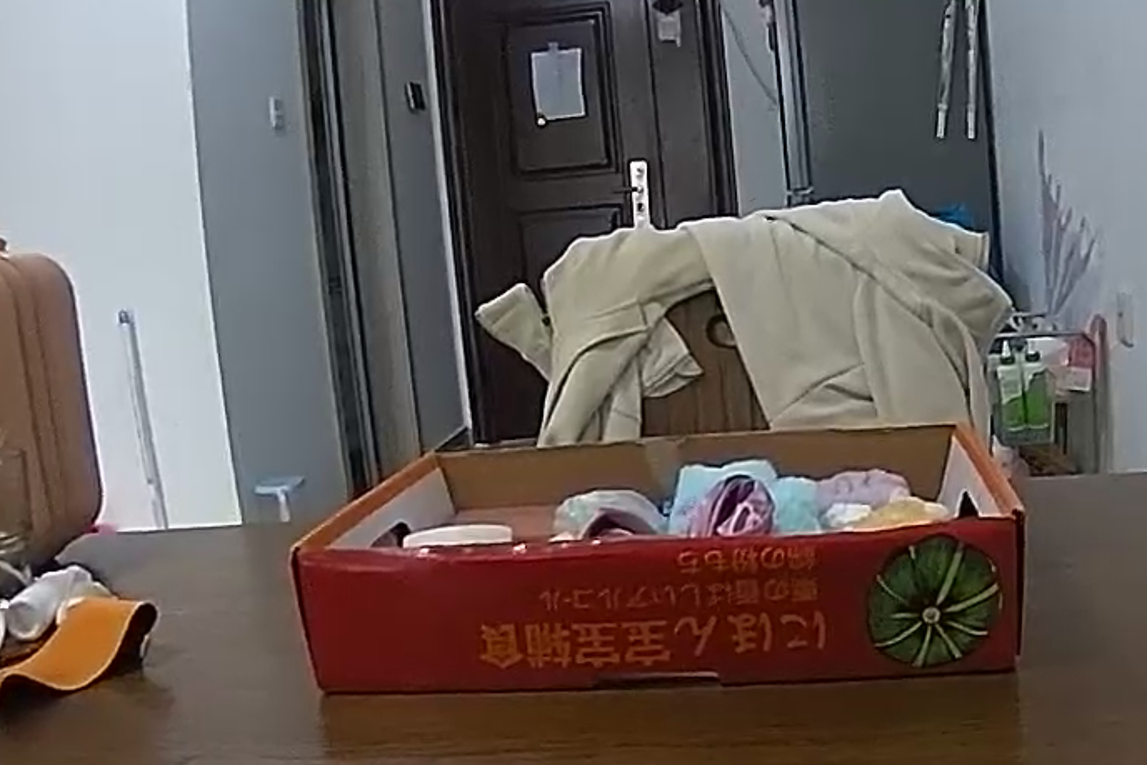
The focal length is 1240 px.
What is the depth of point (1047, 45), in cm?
230.1
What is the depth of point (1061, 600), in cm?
60.5
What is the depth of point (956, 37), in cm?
298.8
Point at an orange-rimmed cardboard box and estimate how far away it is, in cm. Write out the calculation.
Pixel: (542, 612)
Edge pixels: (294, 577), (1020, 547)
Span in the image = √((1020 - 294)² + (577 - 547)²) = 727 px
Physical span ≈ 32.0 cm
Distance = focal length · physical span / span in the image = 1240 · 32.0 / 727 = 54.6 cm
